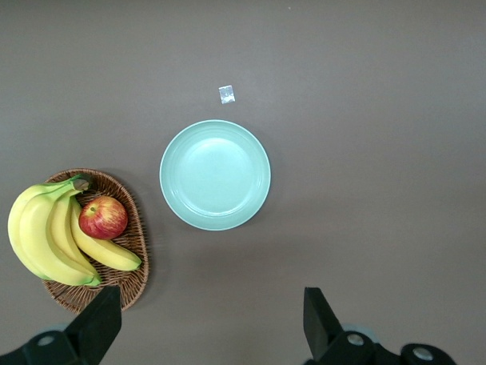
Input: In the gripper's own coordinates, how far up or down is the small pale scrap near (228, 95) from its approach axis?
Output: 17.3 centimetres up
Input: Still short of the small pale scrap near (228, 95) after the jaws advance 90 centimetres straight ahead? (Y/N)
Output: N
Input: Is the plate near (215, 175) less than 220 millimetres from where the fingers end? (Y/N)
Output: N
